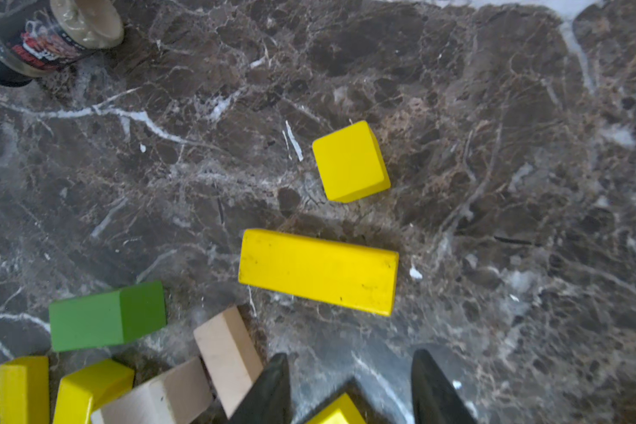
Tell me the along-axis distance from the gripper's tips to the cube. 2.8 inches
vertical distance from gripper axis to the cube (tool frame)? up 1.7 inches
